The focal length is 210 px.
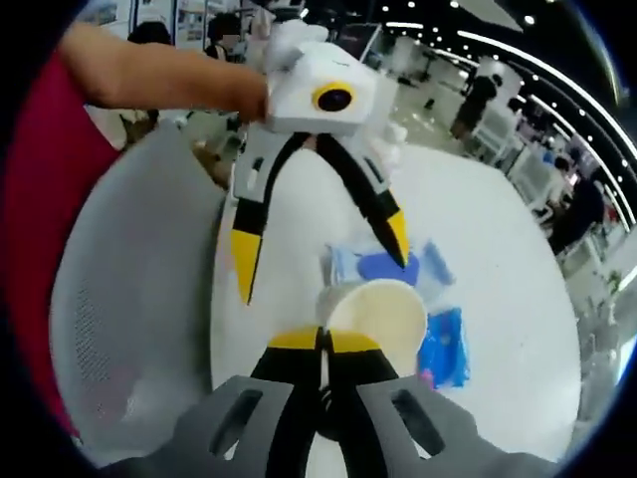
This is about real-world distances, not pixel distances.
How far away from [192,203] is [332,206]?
25.7 centimetres

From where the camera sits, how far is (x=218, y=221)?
0.358m

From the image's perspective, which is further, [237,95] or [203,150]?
[203,150]

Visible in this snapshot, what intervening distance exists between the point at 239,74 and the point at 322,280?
11.54 inches

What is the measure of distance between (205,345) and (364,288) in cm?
25.8

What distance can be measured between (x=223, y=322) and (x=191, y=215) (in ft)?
0.553

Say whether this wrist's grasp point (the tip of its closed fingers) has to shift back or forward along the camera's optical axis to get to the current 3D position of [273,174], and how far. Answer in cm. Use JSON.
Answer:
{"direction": "forward", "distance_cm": 2.0}

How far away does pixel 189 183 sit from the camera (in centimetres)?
28.2

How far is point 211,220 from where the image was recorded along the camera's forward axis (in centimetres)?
33.7

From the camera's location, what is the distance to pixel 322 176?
0.461 meters

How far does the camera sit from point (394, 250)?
17.9cm

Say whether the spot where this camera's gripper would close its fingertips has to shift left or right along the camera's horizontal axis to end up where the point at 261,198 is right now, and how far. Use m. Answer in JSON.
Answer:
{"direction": "left", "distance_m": 0.053}

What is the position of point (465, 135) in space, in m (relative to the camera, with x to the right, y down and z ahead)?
(2.273, -1.583, 2.532)

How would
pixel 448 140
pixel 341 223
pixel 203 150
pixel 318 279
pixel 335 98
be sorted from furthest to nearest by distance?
pixel 448 140
pixel 203 150
pixel 341 223
pixel 318 279
pixel 335 98

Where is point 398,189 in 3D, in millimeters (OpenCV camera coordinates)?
(183, -109, 479)

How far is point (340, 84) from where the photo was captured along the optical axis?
3.97 inches

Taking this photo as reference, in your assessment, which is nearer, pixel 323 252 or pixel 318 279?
pixel 318 279

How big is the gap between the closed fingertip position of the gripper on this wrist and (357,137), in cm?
14.6

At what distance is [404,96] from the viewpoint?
12.719ft

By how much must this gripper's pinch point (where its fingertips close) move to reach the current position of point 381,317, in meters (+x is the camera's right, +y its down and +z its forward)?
(0.029, 0.001, 0.006)

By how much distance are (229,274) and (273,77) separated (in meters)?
0.270

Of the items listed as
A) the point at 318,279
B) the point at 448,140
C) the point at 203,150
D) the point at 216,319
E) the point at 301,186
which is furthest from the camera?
the point at 448,140

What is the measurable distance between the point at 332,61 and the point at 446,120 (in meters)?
4.609

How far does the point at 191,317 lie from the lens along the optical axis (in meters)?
0.241

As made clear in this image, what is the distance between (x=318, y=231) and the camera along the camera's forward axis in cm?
36.7

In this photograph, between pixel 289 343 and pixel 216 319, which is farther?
pixel 216 319

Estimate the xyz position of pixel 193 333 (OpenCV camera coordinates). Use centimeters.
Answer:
(-18.1, 13.8, 23.2)
